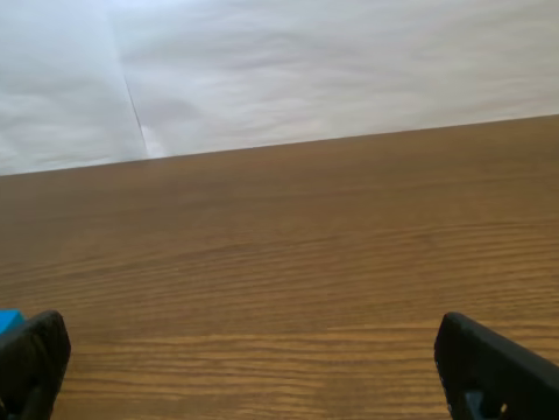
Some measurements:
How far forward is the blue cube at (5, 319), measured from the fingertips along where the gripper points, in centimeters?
17.3 cm
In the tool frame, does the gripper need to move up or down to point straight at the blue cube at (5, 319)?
down
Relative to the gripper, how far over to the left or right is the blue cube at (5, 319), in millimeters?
221 mm left
